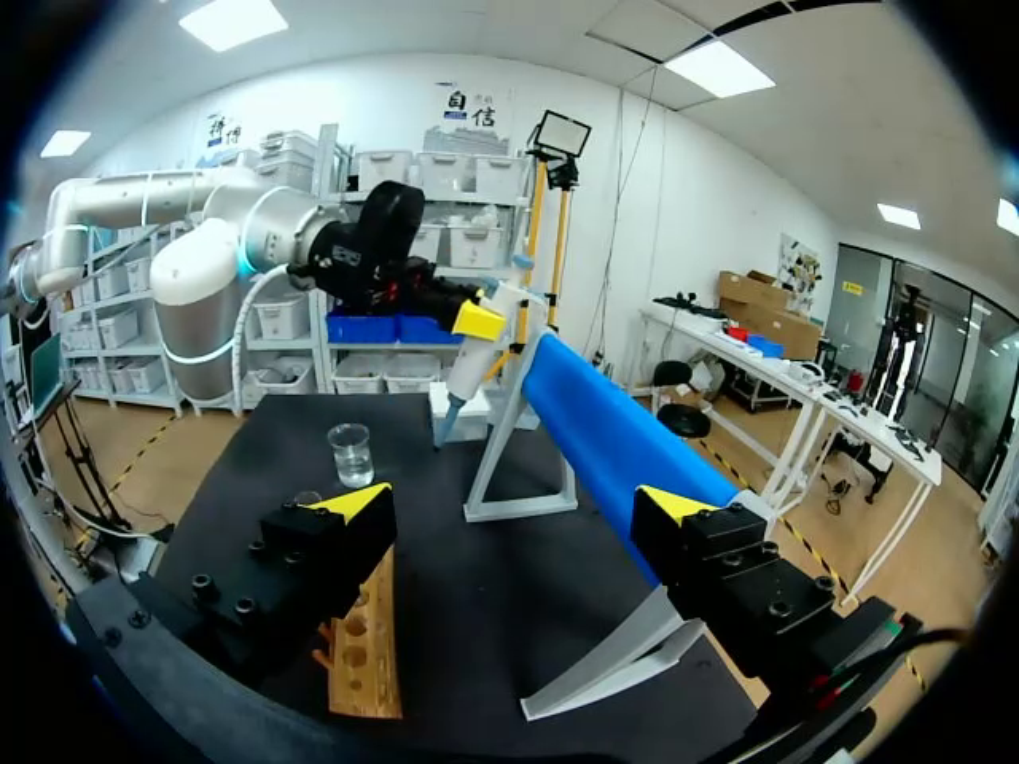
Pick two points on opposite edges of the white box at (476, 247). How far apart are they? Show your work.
True size: about 25.3 cm
Edge pixels: (451, 247), (499, 247)
Size in the image = 499 - 451 = 48 px
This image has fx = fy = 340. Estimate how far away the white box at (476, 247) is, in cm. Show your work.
Depth = focal length * true size / size in the image = 340 * 25.3 / 48 = 179.2 cm
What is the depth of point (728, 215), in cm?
259.7
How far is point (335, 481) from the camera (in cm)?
46.1
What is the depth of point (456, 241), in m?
1.647
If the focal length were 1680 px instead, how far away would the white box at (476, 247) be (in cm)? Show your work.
Depth = focal length * true size / size in the image = 1680 * 25.3 / 48 = 885.5 cm
